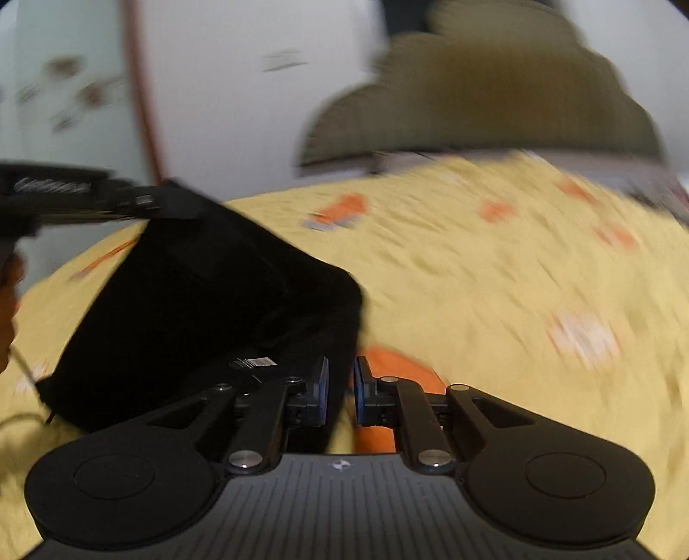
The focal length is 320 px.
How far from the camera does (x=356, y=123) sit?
129.4 cm

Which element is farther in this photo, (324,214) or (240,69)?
(240,69)

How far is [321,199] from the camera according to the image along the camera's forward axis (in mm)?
662

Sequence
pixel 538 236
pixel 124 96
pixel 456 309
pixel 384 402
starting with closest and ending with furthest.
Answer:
pixel 384 402
pixel 456 309
pixel 538 236
pixel 124 96

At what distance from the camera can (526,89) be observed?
3.622 feet

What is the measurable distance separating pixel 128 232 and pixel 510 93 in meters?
1.634

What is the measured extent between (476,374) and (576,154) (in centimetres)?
151.5

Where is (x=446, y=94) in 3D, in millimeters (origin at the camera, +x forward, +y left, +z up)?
(1184, -466, 858)

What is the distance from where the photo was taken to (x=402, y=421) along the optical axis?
7.4 cm

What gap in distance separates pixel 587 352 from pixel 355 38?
1.525m

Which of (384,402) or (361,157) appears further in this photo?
(361,157)

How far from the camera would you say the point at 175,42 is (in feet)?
3.734

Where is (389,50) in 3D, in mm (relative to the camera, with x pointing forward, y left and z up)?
(1105, -208, 1033)

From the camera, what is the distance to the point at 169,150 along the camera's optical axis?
144.0 centimetres

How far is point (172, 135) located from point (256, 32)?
0.692 m

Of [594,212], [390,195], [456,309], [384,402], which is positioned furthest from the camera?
[390,195]

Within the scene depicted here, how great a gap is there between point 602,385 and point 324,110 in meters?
1.461

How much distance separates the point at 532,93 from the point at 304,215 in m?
1.348

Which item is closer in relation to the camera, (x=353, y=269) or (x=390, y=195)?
(x=353, y=269)

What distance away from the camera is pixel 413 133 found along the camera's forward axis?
4.246 ft

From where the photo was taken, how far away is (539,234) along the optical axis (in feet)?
1.162

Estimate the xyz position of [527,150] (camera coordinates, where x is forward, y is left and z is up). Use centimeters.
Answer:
(124.9, -88.6, 66.1)

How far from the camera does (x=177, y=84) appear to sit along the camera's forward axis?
1260 mm
